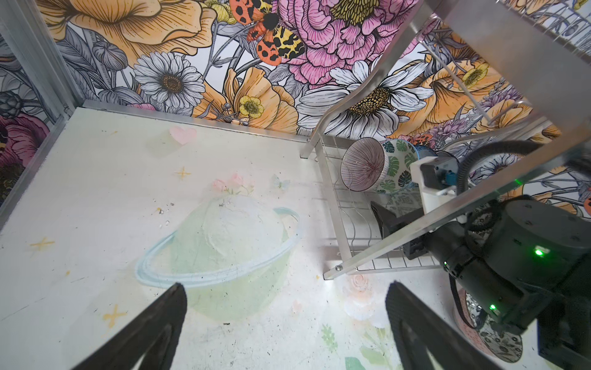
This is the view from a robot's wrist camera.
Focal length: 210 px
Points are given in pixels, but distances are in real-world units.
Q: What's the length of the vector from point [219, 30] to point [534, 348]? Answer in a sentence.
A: Going straight from point [219, 30] to point [534, 348] covers 87.3 centimetres.
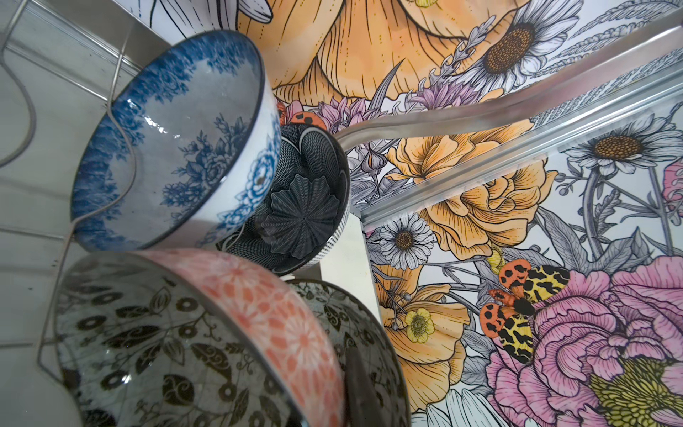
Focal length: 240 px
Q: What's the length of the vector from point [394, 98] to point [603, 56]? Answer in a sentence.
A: Going straight from point [394, 98] to point [603, 56] covers 20.8 centimetres.
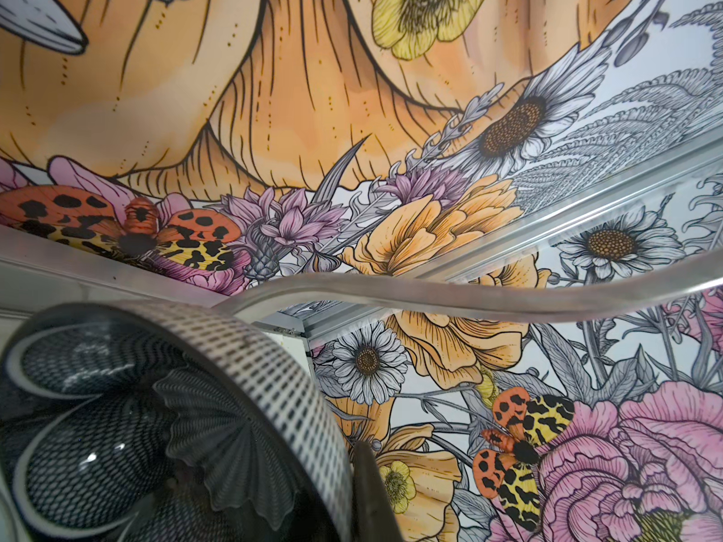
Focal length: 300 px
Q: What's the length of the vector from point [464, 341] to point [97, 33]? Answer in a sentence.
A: Going straight from point [464, 341] to point [97, 33] covers 45.2 centimetres.
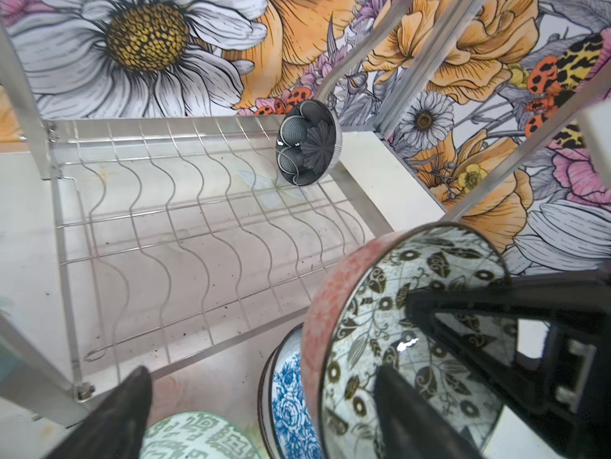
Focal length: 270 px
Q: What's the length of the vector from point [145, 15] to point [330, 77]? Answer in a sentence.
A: Going straight from point [145, 15] to point [330, 77] covers 25.7 centimetres.
